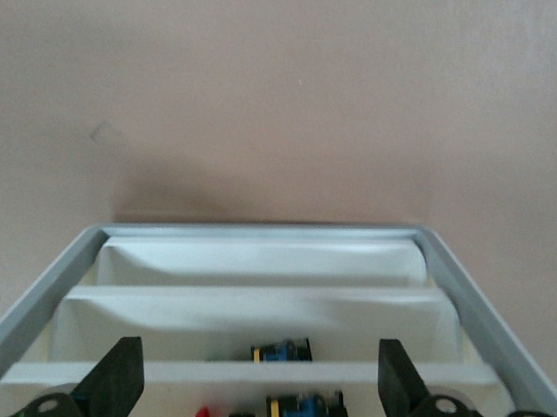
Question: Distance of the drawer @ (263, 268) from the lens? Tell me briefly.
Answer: 32.4 cm.

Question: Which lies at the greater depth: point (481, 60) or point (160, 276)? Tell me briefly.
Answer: Point (160, 276), I'd say.

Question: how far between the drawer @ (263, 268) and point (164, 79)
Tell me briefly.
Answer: That's roughly 16.2 cm.

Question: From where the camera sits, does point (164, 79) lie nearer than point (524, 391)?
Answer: No.

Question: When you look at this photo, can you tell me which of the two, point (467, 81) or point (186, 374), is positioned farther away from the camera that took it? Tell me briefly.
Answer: Looks like point (467, 81).

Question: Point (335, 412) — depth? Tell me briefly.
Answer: Roughly 19.8 cm.

